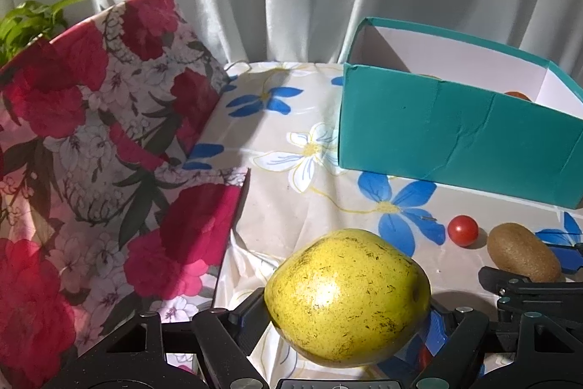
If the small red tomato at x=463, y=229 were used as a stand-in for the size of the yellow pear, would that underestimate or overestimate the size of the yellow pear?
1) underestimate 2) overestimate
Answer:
1
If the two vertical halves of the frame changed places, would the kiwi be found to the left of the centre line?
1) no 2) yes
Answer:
2
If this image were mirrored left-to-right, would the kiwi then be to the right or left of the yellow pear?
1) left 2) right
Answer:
1
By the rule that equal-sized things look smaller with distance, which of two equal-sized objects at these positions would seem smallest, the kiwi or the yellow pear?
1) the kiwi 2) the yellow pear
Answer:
1
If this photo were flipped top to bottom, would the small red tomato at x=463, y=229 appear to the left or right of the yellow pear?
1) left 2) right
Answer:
2
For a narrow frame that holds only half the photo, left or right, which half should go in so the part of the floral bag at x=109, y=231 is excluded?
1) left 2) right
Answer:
2
